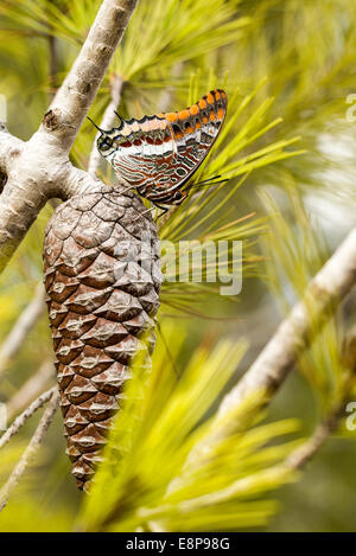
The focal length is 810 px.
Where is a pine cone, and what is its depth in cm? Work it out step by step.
Location: (99, 311)
Edge pixels: (82, 489), (110, 190)
Apparent size = sqrt((110 - 82)^2 + (489 - 190)^2) = 300 px
Physical size: about 9.8 cm
Distance = focal length * physical size / apparent size = 810 * 9.8 / 300 = 26.5 cm
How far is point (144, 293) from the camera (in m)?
0.269
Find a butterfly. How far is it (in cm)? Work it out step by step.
Location: (164, 148)
Edge pixels: (118, 176), (226, 112)
Apparent size = sqrt((226 - 118)^2 + (176 - 112)^2) = 126 px
Physical size: about 4.3 cm
Distance = focal length * physical size / apparent size = 810 * 4.3 / 126 = 27.6 cm
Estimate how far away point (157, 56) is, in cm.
39.5
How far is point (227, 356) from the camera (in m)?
0.269
